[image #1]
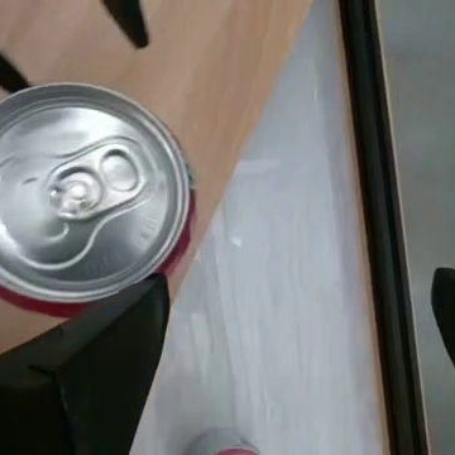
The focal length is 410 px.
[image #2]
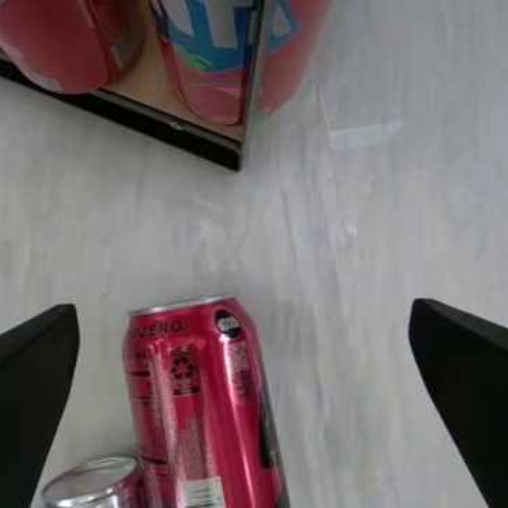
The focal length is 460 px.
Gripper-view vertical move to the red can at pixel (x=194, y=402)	down
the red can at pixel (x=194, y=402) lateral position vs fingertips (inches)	left 0.5
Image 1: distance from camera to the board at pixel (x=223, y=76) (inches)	9.7
